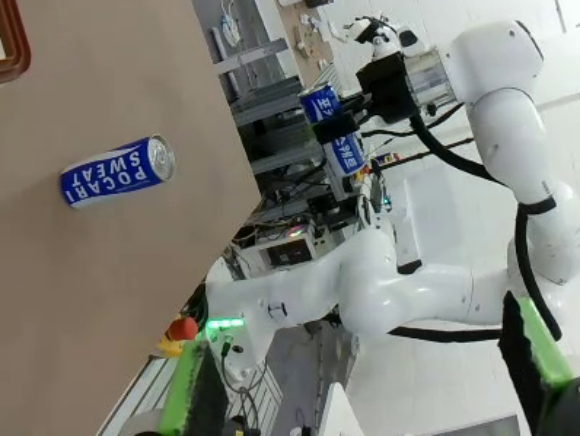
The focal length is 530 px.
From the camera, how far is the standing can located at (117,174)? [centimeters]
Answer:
54.8cm
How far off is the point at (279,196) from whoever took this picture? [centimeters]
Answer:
302.9cm
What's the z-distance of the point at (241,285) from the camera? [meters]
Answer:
1.064m
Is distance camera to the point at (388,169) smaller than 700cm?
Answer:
yes
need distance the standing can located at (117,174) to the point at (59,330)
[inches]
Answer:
7.1in
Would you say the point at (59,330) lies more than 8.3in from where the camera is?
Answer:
yes
